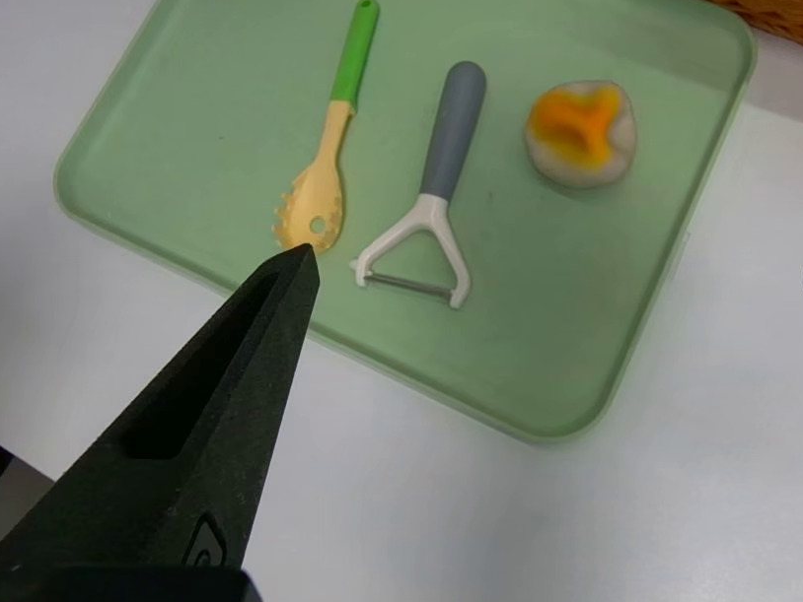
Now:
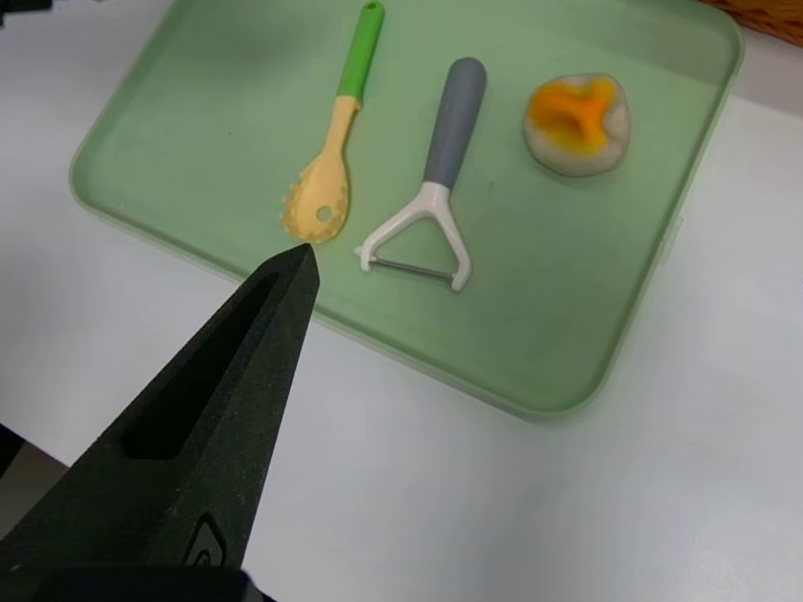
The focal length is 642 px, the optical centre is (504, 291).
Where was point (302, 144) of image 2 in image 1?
[294, 150]
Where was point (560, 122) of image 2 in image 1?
[563, 134]
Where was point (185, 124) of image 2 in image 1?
[174, 128]
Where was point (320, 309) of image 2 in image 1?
[314, 321]
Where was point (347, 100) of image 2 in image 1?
[341, 105]
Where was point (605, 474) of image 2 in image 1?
[607, 501]
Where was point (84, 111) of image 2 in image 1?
[69, 113]
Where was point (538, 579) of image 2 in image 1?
out of view
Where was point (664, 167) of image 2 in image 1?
[671, 178]
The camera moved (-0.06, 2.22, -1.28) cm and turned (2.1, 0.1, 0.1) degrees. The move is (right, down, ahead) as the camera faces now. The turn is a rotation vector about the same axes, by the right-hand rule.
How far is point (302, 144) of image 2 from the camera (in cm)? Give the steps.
Match in image 1: (294, 150)
Lens distortion: small
With the camera's turn undone = (294, 150) rotated by (-2.1, -0.1, -0.1) degrees = (294, 175)
Parallax in y = 175 - 144 = 31 px
Pixels from centre = 175 - 291 = -116 px
Depth = (focal length · move down - pixels from centre · move ahead) / parallax = (642 · 2.22 - (-116) · (-1.28)) / 31 = (1425.24 - 148.48) / 31 = 1276.76 / 31 = 41.2 cm
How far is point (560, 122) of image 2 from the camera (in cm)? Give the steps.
Match in image 1: (563, 134)
Lens distortion: small
With the camera's turn undone = (563, 134) rotated by (-2.1, -0.1, -0.1) degrees = (561, 159)
Parallax in y = 159 - 122 = 37 px
Pixels from centre = 159 - 291 = -132 px
Depth = (focal length · move down - pixels from centre · move ahead) / parallax = (642 · 2.22 - (-132) · (-1.28)) / 37 = (1425.24 - 168.96) / 37 = 1256.28 / 37 = 34.0 cm
